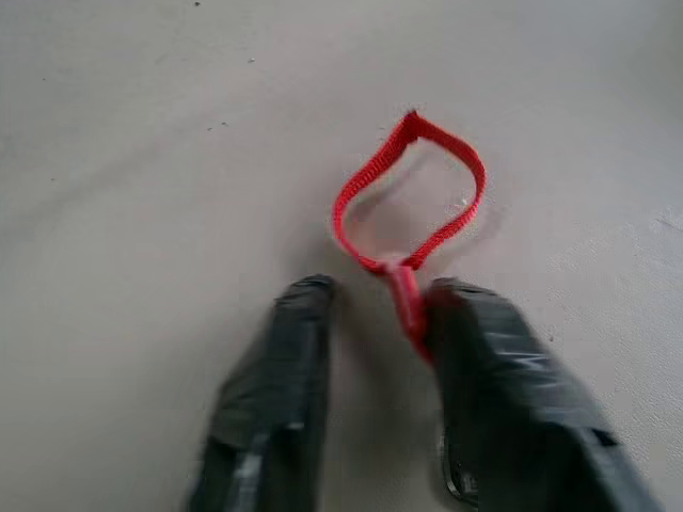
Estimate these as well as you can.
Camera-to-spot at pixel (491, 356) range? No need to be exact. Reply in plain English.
The camera is 65 millimeters from the spot at pixel (491, 356).

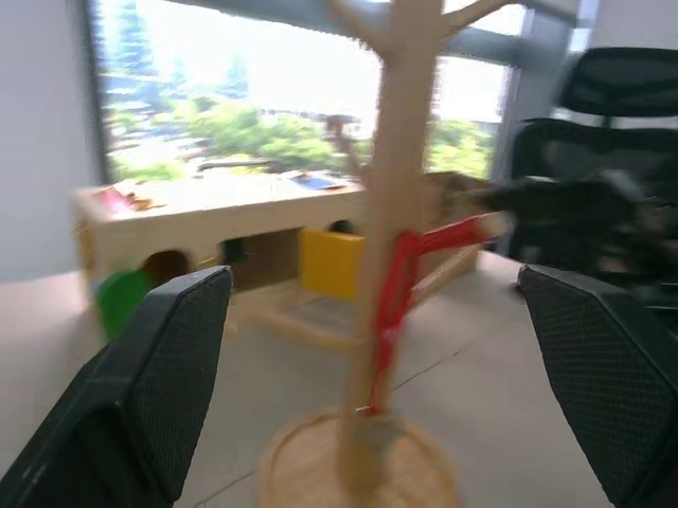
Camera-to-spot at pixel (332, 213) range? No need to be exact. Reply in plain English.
The camera is 452 millimeters from the spot at pixel (332, 213).

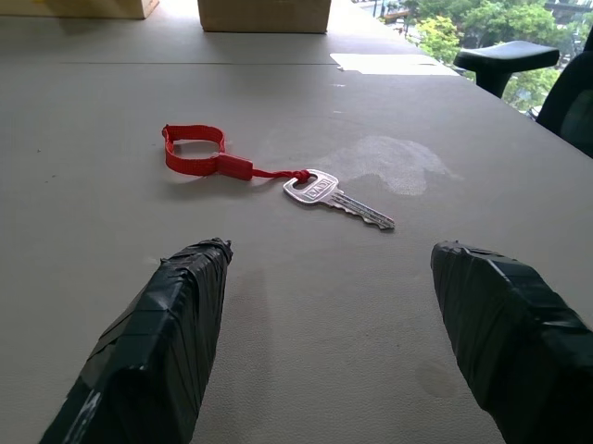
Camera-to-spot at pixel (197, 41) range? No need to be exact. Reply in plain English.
The camera is 401 millimeters from the spot at pixel (197, 41).

